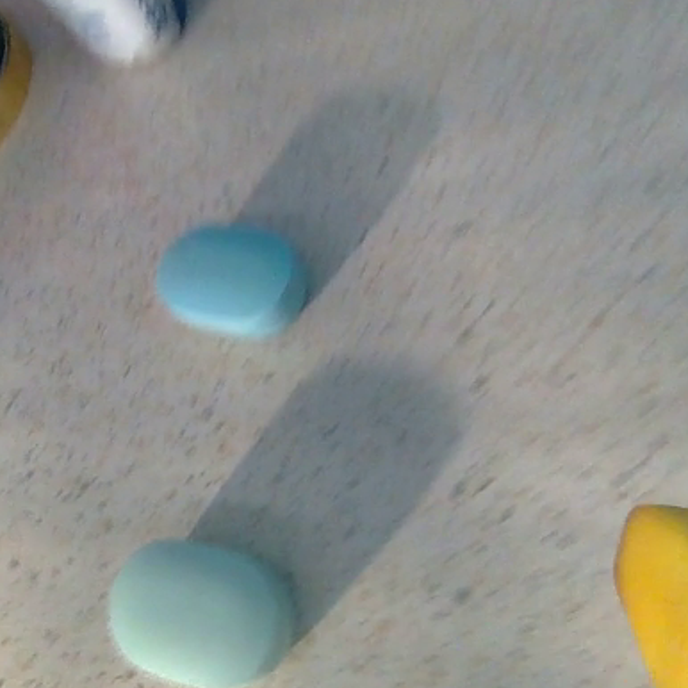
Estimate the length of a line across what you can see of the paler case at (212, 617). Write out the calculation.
True size ≈ 6.2 cm
Edges: (109, 593), (294, 637)
Apparent size = √((294 − 109)² + (637 − 593)²) = 190 px
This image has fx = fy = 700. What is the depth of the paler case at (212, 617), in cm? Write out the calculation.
Distance = focal length × true size ÷ apparent size = 700 × 6.2 ÷ 190 = 22.8 cm
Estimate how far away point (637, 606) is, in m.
0.090
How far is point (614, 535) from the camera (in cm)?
20.1
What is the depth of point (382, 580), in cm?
22.1
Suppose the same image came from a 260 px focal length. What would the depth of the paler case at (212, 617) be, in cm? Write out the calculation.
Distance = focal length × true size ÷ apparent size = 260 × 6.2 ÷ 190 = 8.5 cm
